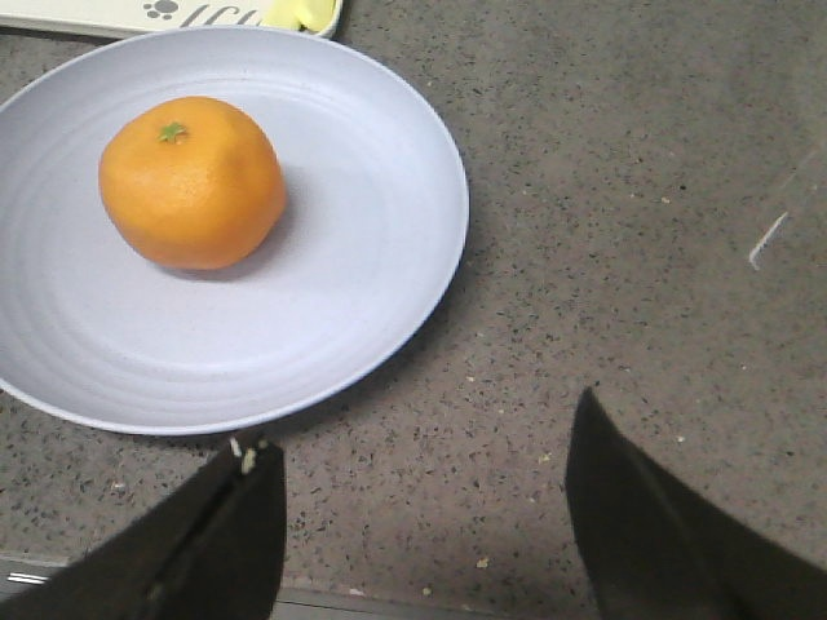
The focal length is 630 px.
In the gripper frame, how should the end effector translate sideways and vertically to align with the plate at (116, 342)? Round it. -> Left: 13cm, down: 4cm.
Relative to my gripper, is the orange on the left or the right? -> Left.
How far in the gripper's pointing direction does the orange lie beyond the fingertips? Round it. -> About 15cm.
